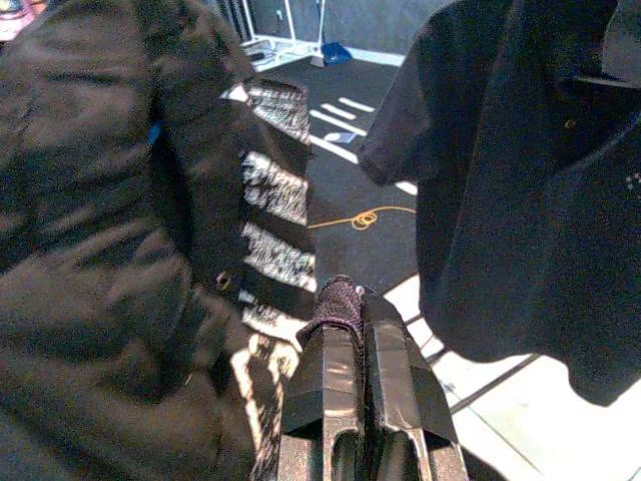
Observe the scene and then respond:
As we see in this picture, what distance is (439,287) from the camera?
0.702 metres

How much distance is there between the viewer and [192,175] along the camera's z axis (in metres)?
0.240

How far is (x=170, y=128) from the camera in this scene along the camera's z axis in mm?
224

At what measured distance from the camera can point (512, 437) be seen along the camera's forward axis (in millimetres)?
786

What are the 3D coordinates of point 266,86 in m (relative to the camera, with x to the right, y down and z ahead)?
(-0.038, -0.107, 0.285)

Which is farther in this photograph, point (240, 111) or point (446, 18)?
point (446, 18)

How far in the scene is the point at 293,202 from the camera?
12.50 inches

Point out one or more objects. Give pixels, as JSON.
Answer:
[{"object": "black jacket", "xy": [111, 229]}]

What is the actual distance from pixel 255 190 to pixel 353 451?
24.2cm

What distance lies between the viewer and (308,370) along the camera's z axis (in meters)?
0.075

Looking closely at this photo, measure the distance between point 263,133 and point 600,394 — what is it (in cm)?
70.7

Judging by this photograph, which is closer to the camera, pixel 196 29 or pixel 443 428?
pixel 443 428

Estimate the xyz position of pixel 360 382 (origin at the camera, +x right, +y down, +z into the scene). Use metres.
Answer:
(0.007, 0.026, 0.073)

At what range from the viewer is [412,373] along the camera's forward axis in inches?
2.91

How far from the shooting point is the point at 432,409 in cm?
6.8

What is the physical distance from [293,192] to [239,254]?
0.064 metres

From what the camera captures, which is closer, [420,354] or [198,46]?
[420,354]

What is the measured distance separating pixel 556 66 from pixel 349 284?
0.425m
